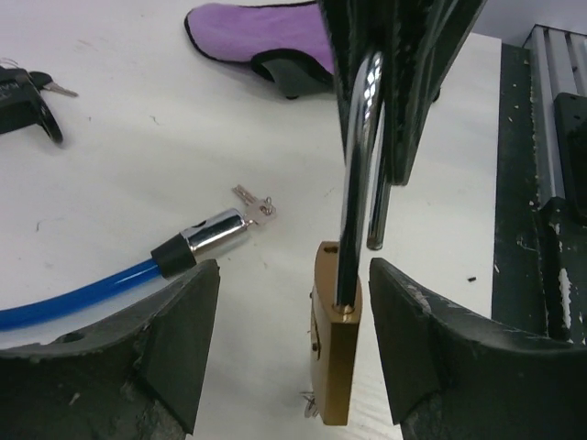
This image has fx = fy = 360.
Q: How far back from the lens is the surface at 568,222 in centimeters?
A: 28.1 centimeters.
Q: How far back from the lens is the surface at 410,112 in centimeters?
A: 9.5 centimeters.
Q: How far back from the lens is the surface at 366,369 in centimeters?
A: 20.2 centimeters.
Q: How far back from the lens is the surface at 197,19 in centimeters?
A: 43.1 centimeters.
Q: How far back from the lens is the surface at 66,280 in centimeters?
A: 22.4 centimeters.
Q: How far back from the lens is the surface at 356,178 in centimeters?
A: 9.3 centimeters.
